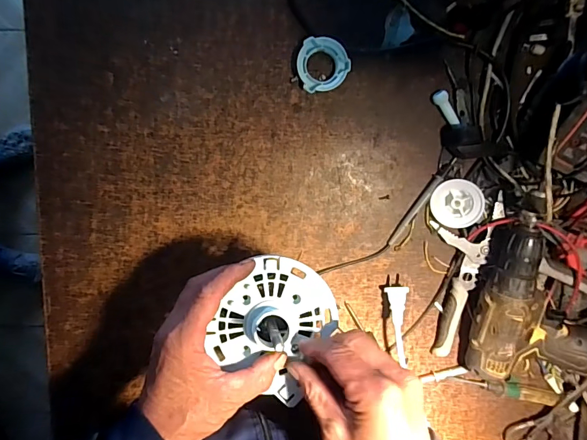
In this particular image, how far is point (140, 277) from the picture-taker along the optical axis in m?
0.46

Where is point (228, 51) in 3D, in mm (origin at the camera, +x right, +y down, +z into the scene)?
(-70, -179, 424)

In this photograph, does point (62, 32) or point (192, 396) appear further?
point (62, 32)

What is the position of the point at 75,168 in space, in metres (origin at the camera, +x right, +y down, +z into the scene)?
(-0.234, -0.056, 0.421)

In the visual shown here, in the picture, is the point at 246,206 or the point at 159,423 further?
the point at 246,206

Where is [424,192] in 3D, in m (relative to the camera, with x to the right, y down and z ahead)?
(0.149, -0.031, 0.466)

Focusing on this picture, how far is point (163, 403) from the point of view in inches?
11.78

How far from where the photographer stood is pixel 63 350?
0.46 meters

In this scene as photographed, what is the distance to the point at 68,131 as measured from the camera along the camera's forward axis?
41.5 cm

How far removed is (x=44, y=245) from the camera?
43.3 cm

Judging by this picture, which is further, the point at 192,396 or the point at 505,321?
the point at 505,321

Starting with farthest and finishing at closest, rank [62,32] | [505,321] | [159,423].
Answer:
[505,321], [62,32], [159,423]

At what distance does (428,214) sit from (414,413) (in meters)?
0.25

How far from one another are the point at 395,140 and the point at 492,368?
279 millimetres

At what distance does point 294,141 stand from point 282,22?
0.12 metres

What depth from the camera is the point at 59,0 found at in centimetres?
39.6

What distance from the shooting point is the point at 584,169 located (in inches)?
16.86

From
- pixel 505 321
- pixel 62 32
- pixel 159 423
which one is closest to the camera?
pixel 159 423

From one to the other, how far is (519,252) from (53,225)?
49.6cm

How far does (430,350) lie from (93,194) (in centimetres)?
43.5

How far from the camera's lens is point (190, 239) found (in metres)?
0.45

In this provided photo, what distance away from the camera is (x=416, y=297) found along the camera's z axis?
492mm

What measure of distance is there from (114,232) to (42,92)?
0.531 feet
